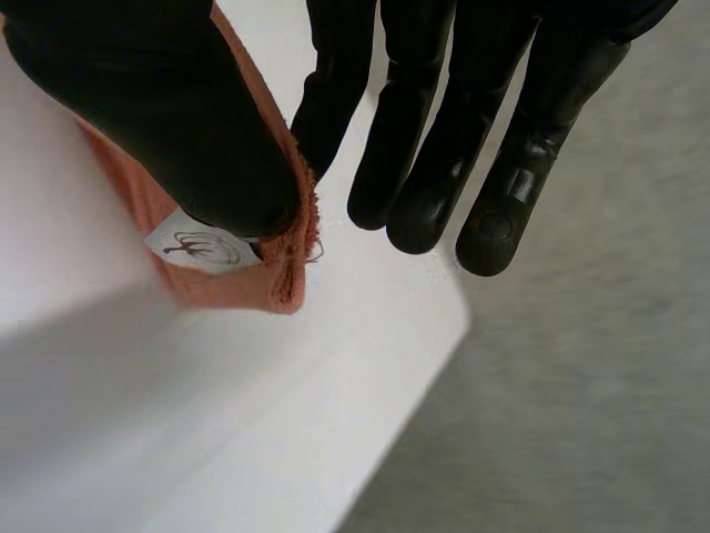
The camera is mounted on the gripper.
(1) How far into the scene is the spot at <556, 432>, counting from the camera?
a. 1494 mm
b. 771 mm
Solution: b
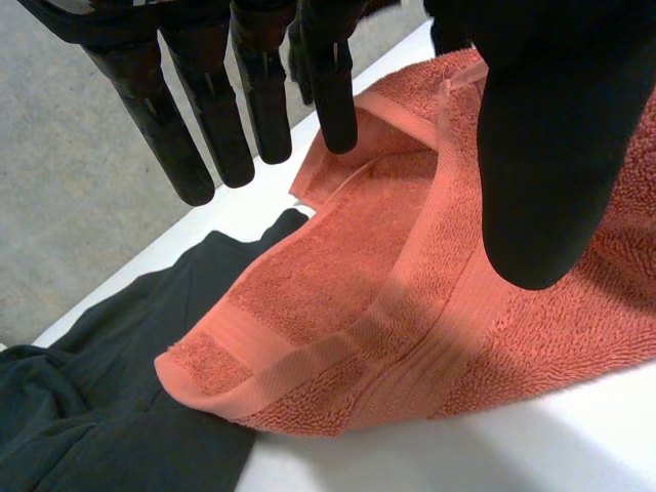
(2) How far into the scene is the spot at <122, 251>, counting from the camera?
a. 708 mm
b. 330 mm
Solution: a
